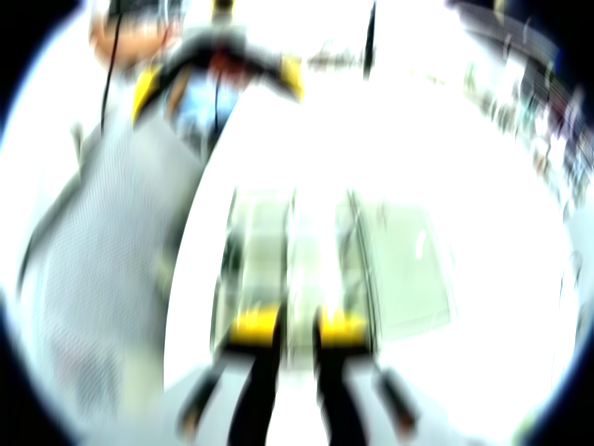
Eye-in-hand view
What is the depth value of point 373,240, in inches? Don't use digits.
Seven inches.
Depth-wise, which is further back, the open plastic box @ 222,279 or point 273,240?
Point 273,240.
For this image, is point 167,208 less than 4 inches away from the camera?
No.
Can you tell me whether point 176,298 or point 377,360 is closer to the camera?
Point 377,360.
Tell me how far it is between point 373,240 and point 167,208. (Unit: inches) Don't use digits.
Ten inches.
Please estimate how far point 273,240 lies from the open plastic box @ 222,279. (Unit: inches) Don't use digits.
Three inches.
